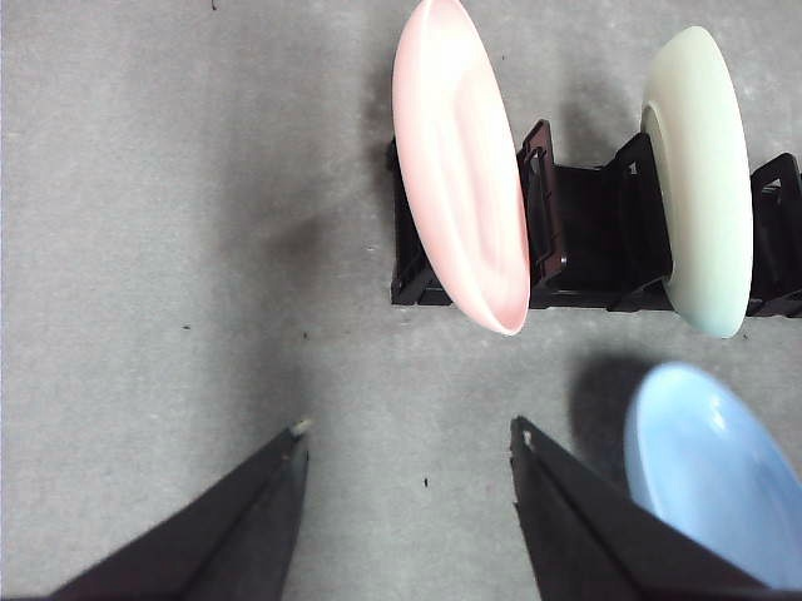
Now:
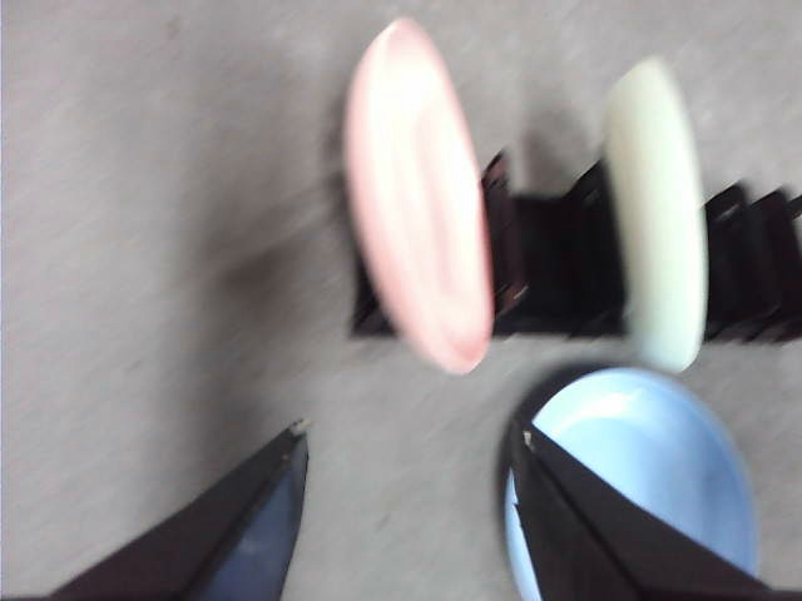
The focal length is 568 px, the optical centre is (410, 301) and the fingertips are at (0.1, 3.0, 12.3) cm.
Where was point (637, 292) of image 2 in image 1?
[682, 260]
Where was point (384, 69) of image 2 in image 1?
[427, 40]
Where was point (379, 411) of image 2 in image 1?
[421, 376]
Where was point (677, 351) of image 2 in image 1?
[721, 321]
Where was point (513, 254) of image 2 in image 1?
[554, 224]
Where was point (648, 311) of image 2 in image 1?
[694, 278]
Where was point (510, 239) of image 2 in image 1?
[551, 209]
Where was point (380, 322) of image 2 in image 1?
[421, 289]
